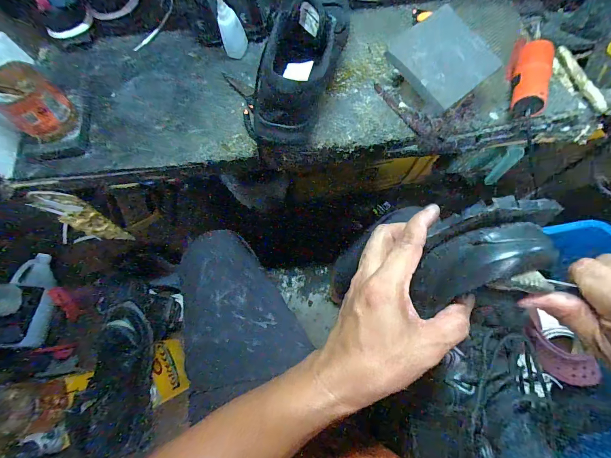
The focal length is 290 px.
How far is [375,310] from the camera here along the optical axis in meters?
0.207

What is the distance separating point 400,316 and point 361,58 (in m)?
0.445

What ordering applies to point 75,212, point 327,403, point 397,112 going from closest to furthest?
point 327,403 → point 397,112 → point 75,212

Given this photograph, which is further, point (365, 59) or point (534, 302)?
point (365, 59)

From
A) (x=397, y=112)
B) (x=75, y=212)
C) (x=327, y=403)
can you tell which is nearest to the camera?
(x=327, y=403)

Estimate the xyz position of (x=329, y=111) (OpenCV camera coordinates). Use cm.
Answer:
(3.7, -18.3, 46.3)

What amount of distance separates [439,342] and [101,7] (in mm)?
689

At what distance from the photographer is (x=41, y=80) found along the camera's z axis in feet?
1.334

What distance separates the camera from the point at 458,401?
0.754ft

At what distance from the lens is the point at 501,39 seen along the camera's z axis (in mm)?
553

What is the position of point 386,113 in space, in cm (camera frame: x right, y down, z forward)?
(12.3, -17.5, 45.4)

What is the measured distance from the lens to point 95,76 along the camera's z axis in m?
0.487

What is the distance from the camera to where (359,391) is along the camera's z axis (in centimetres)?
21.2

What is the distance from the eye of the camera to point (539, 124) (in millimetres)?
462

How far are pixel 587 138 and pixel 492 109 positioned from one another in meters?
0.187

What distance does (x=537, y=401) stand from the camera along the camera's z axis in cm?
21.6

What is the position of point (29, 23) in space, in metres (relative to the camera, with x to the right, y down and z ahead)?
(-0.434, -0.323, 0.458)

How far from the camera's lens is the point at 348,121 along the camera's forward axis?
458 mm

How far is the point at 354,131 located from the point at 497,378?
1.167 feet

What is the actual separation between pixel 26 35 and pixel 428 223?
64.7 cm

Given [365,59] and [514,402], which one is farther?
[365,59]

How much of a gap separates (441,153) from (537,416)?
1.196 feet

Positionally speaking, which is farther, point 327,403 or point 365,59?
point 365,59
